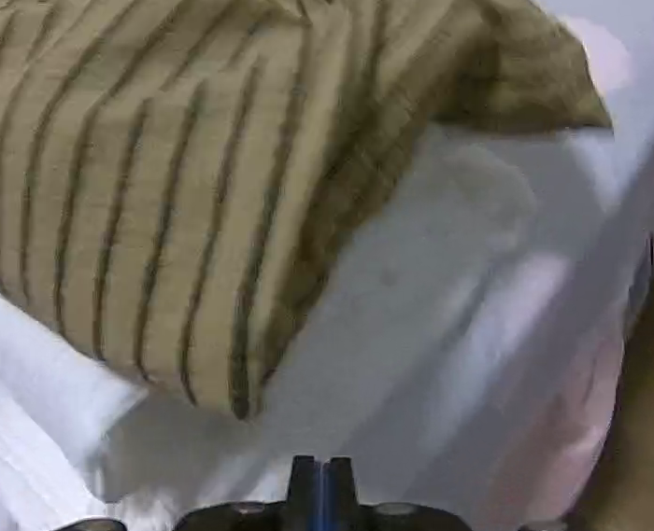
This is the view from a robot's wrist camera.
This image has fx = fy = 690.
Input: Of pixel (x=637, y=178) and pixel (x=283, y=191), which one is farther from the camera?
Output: pixel (x=637, y=178)
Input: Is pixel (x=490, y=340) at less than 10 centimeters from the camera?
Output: no
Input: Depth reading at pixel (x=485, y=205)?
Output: 26.0 centimeters
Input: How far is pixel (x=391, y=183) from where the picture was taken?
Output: 18.5 centimeters
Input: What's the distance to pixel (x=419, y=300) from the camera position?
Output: 24.1 centimeters
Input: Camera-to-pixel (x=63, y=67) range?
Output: 15.2 centimeters
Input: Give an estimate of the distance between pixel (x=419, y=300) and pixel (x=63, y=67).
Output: 14.3 centimeters
